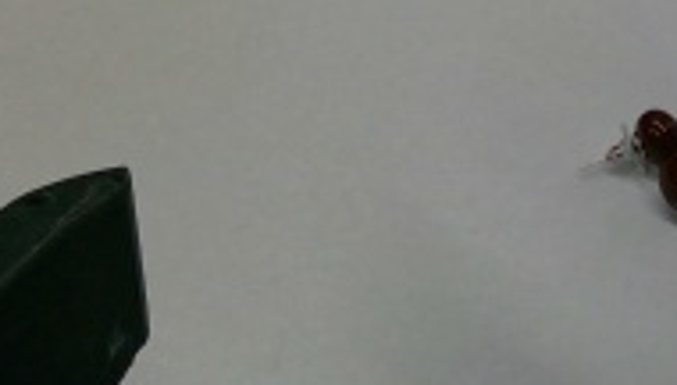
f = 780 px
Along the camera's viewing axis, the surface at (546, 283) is 14 cm out.
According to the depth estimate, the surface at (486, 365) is 13 cm from the camera.
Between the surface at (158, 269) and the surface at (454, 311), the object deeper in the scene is the surface at (158, 269).
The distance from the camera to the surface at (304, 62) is 20 cm.
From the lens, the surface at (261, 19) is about 22 cm away.
